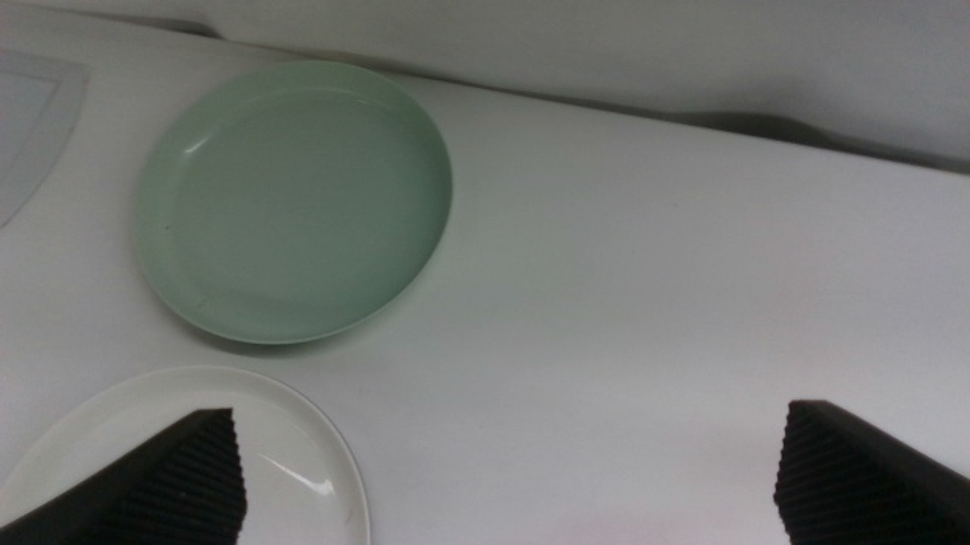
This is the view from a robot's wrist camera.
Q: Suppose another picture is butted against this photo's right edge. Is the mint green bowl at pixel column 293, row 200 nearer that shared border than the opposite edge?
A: no
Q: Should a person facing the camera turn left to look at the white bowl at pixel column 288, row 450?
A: no
